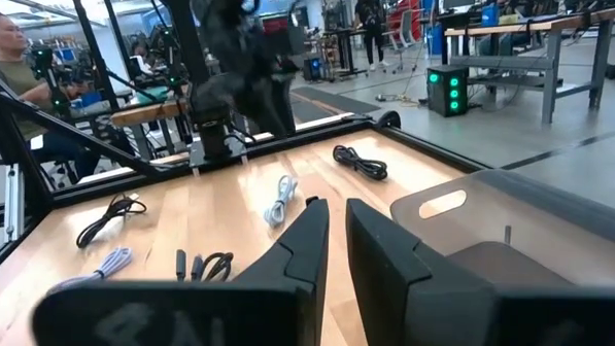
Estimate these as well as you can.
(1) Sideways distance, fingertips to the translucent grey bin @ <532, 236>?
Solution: For the translucent grey bin @ <532, 236>: 8.5in right.
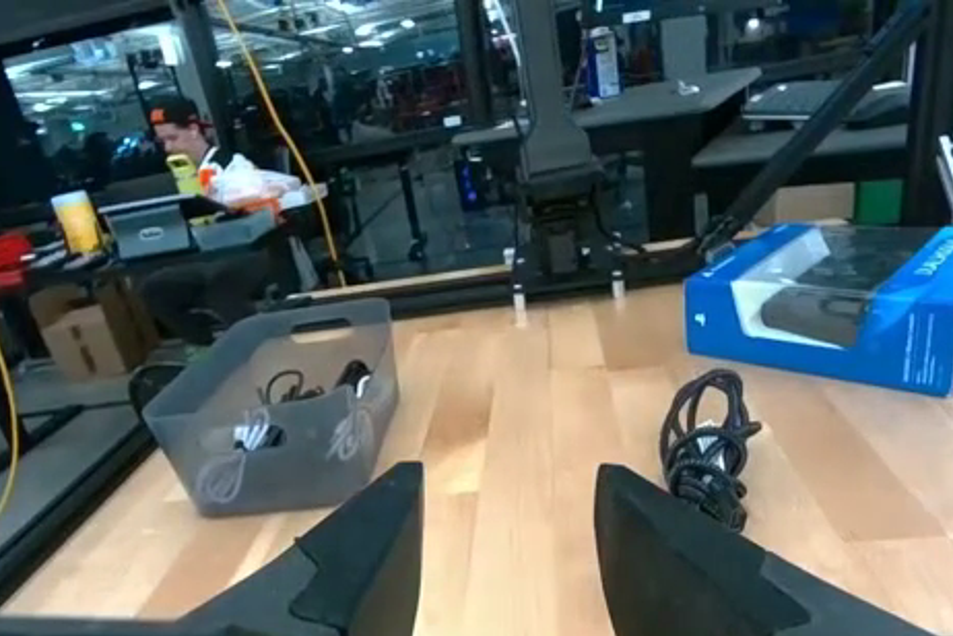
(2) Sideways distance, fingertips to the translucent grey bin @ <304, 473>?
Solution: For the translucent grey bin @ <304, 473>: 4.1in left.
